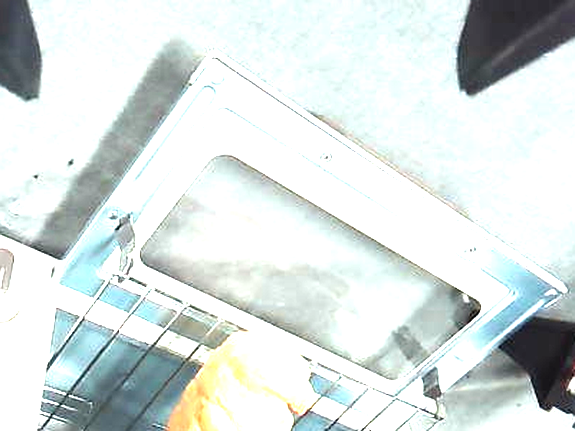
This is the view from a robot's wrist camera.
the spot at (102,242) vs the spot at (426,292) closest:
the spot at (102,242)
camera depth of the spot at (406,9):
35.9 centimetres
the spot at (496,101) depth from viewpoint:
40.2 centimetres
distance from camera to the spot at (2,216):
38.3 centimetres
